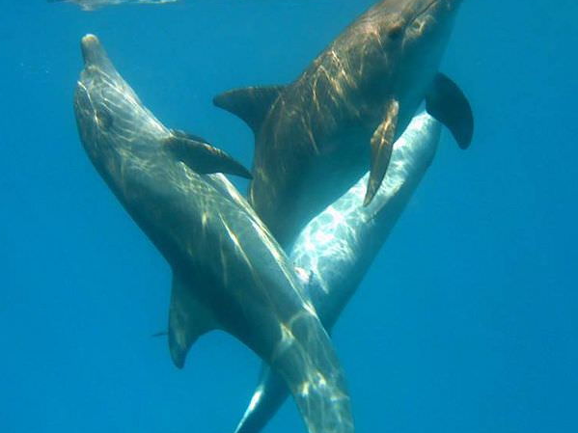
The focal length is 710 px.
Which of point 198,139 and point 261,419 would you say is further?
point 261,419

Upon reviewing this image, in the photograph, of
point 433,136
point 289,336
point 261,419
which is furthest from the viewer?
point 433,136

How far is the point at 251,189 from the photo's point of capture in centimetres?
826

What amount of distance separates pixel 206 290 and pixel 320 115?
217cm

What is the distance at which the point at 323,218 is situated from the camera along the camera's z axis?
10746 millimetres

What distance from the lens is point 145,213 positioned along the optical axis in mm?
7414

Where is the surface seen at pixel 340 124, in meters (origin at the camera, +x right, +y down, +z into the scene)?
(0.53, -0.95, 7.39)

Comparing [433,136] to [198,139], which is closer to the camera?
[198,139]

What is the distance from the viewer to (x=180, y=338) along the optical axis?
7528 mm

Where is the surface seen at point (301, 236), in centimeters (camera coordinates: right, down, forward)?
(18, 30, 1044)

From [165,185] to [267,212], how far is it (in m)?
1.28

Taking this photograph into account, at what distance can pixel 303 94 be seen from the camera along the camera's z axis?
25.2 feet

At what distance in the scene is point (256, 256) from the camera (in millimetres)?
7110

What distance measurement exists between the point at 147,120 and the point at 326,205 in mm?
2349

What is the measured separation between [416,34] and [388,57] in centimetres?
35

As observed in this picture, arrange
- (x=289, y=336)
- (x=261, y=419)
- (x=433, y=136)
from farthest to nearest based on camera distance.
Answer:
1. (x=433, y=136)
2. (x=261, y=419)
3. (x=289, y=336)

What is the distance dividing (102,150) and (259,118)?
1804 mm

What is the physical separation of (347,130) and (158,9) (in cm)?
2177

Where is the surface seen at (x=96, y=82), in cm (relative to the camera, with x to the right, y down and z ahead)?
(-242, -168, 894)

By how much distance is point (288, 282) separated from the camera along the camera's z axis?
7.21 metres

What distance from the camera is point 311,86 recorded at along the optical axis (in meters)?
7.62

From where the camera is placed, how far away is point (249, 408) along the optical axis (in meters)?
9.53

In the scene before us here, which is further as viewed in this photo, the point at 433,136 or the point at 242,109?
the point at 433,136
